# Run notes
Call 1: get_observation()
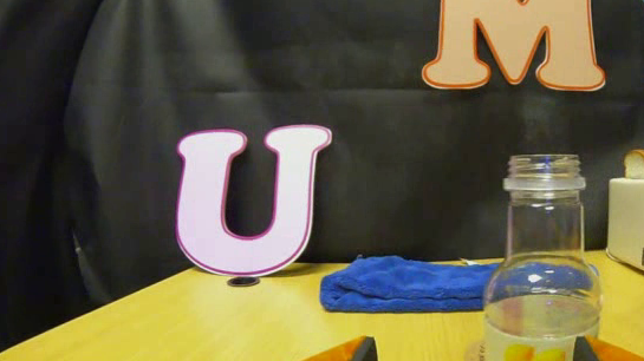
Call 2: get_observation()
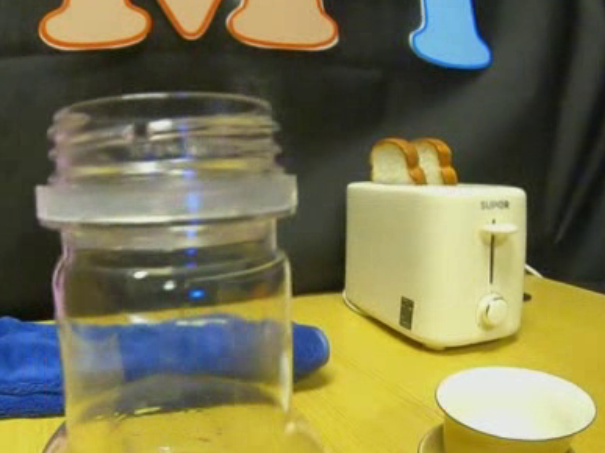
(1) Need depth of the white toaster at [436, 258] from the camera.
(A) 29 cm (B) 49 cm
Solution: B
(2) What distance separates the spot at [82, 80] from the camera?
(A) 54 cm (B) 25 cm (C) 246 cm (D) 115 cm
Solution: A
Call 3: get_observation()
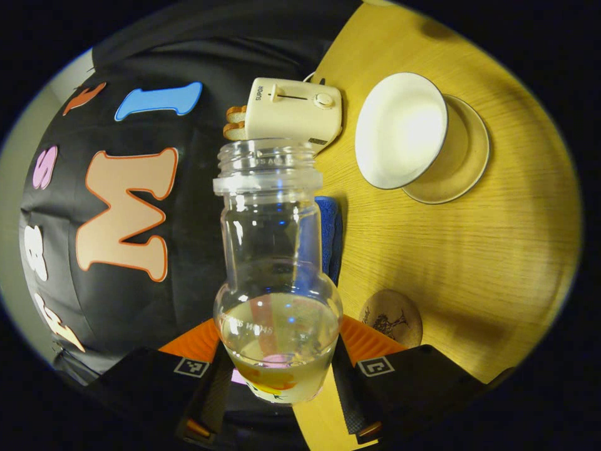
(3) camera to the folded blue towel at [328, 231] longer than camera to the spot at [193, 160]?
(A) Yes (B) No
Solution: B
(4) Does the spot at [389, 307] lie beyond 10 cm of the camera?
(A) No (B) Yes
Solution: B
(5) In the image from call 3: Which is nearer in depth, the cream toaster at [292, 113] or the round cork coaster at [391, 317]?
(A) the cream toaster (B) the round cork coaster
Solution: B
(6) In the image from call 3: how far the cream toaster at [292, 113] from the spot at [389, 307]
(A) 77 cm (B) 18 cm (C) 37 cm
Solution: C
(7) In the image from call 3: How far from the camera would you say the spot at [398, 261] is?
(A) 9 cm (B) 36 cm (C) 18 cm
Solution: C
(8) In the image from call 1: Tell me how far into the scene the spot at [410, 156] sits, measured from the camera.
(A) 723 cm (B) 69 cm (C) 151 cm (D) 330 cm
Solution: B
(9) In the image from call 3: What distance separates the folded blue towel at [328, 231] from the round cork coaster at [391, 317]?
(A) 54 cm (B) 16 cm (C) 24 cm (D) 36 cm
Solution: B
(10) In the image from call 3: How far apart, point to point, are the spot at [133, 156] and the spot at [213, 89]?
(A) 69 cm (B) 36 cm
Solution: B
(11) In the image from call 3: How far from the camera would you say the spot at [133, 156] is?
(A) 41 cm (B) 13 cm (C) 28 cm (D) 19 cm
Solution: A
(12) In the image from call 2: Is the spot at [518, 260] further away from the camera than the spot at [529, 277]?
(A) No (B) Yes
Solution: A
